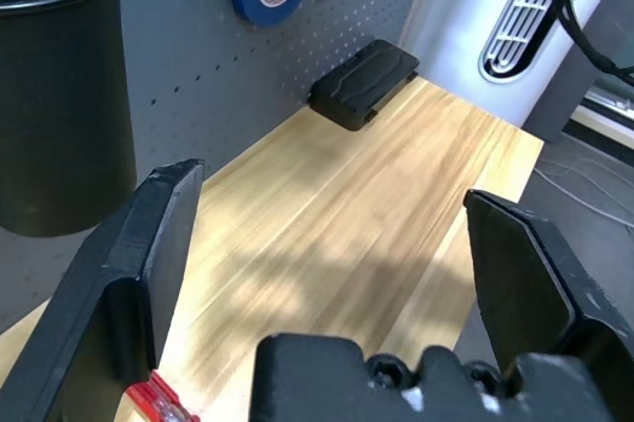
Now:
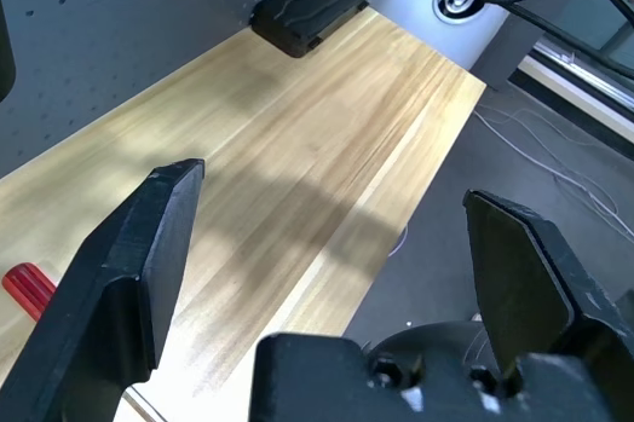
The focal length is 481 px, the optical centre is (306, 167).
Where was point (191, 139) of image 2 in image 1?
[263, 216]
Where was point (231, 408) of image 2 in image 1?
out of view
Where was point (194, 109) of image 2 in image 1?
[262, 187]
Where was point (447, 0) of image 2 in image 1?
[492, 61]
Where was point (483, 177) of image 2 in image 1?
hidden
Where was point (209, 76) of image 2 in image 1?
[274, 155]
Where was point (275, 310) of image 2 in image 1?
hidden
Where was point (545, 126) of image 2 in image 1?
[608, 175]
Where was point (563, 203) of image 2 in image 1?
out of view
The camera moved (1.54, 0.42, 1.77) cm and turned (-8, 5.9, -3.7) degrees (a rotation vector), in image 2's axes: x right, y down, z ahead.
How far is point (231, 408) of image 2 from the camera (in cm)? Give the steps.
Match in image 1: out of view, so can't triangulate
Estimated depth ≈ 32.8 cm
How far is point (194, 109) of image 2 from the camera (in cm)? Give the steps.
Match in image 1: (262, 187)
Lens distortion: small
Without the rotation = (262, 187) rotated by (8, -5.9, 3.7) degrees = (212, 115)
Shift in x = 212 - 194 = 18 px
Pixels from centre = 212 - 306 = -94 px
Depth = (focal length · move right - pixels from centre · move ahead) / shift = (481 · 1.54 - (-94) · 1.77) / 18 = (740.74 - (-166.38)) / 18 = 907.12 / 18 = 50.4 cm
